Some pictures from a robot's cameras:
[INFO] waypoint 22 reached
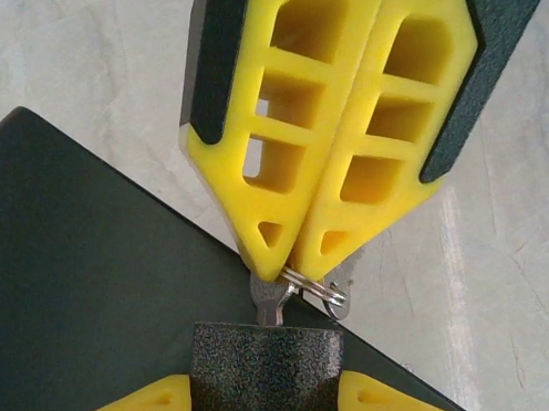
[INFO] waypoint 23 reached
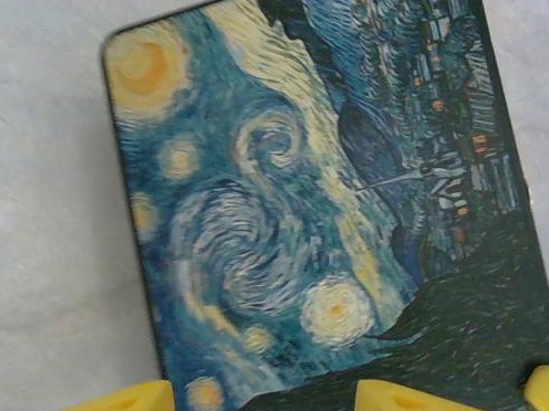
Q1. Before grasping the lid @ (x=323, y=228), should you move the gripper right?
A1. Yes

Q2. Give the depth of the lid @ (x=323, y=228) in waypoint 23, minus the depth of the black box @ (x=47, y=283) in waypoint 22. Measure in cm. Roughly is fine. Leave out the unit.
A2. 9

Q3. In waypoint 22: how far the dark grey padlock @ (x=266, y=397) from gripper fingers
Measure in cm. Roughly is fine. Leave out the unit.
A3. 1

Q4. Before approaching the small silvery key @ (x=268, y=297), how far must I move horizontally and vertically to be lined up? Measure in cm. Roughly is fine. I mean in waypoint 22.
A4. right 0 and up 2

